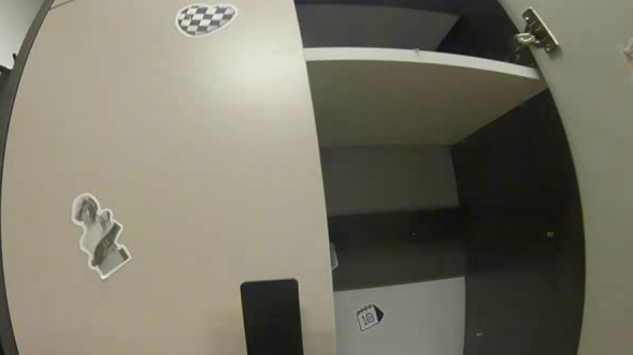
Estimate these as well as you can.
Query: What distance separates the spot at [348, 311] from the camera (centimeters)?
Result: 47.0cm
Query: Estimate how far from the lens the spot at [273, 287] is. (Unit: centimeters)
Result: 17.2cm
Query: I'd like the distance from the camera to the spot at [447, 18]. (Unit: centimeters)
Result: 39.6cm
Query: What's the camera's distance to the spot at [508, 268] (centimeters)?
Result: 36.9cm
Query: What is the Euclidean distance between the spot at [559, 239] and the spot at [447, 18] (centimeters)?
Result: 33.4cm
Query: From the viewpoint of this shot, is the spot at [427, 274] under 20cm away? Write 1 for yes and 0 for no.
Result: 0
